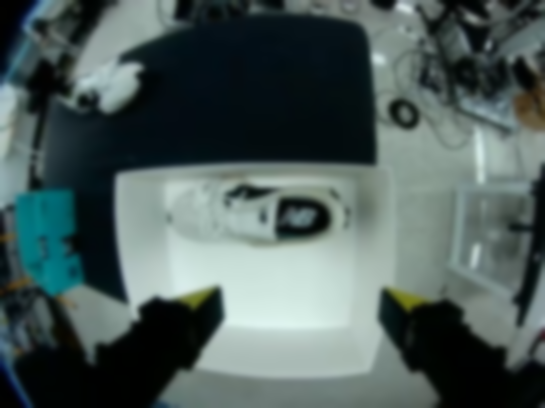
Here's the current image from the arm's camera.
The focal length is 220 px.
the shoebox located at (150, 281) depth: 0.33 metres
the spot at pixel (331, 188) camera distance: 0.35 metres
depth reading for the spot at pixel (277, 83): 0.37 metres
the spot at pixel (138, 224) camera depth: 0.31 metres
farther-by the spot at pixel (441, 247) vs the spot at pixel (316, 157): 0.67 metres
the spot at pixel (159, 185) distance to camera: 0.37 metres
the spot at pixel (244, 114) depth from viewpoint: 0.38 metres
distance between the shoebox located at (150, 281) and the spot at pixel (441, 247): 1.47 metres
